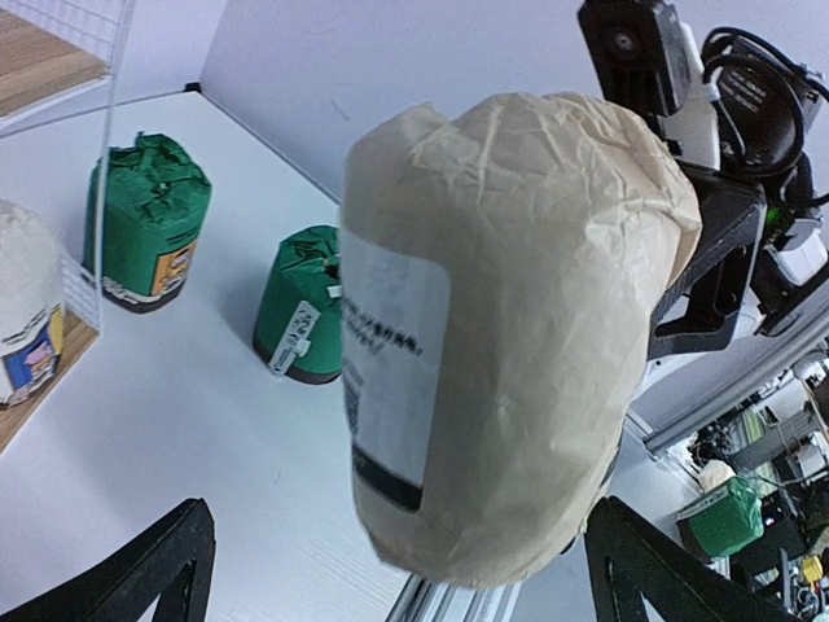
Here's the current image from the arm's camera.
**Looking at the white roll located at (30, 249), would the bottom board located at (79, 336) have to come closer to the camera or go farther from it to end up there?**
Closer

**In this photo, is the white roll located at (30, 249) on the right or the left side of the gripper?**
Left

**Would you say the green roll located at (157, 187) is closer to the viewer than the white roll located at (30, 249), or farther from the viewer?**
Farther

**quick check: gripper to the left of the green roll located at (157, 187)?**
No

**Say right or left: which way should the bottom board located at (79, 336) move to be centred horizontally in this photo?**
Right

